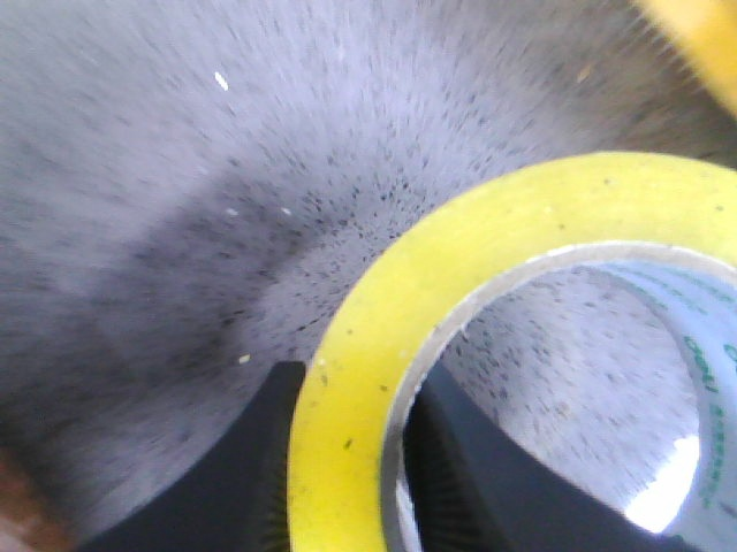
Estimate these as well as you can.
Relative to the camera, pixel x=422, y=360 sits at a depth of 8.6 cm.
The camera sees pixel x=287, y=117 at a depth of 22.7 cm.
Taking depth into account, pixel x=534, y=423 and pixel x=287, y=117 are 15.4 cm apart.
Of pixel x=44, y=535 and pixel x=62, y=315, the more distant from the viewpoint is pixel x=62, y=315.
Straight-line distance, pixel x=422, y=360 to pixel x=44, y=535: 16.5 cm.
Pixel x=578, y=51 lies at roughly 22.3 cm from the camera.
